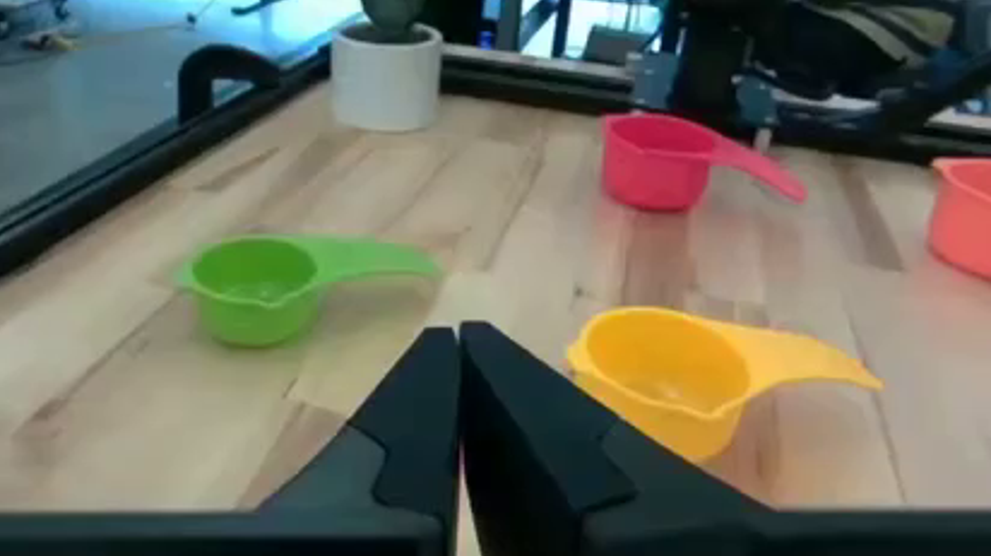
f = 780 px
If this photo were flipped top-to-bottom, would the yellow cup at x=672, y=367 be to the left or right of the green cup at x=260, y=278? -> right
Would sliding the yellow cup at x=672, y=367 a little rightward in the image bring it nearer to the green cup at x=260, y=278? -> no
